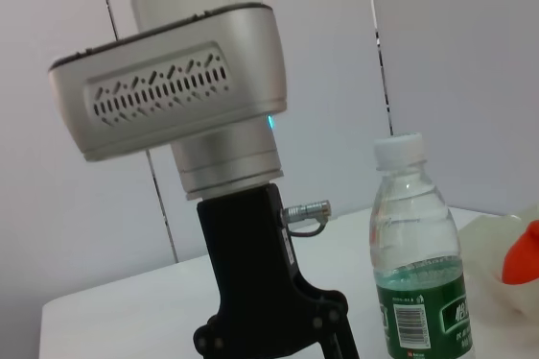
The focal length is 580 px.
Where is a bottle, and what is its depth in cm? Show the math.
Position in the image: (416, 261)
Opposite edges: (374, 274), (462, 261)
Apparent size = √((462 - 374)² + (274 - 261)²) = 89 px
Real size ≈ 5.8 cm
Distance = focal length × real size / apparent size = 580 × 5.8 / 89 = 37.8 cm
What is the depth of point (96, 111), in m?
0.26
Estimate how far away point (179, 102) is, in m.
0.25
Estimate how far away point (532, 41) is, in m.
0.68
